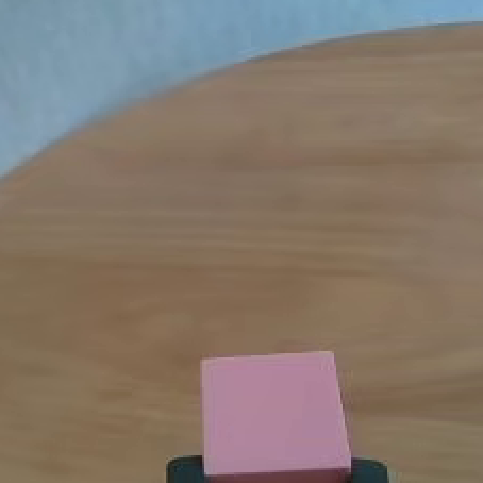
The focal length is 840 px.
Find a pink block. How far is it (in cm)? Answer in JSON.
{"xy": [279, 458], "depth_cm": 17.0}
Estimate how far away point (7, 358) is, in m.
0.394
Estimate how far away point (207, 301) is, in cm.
39.3
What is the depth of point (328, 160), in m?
0.452
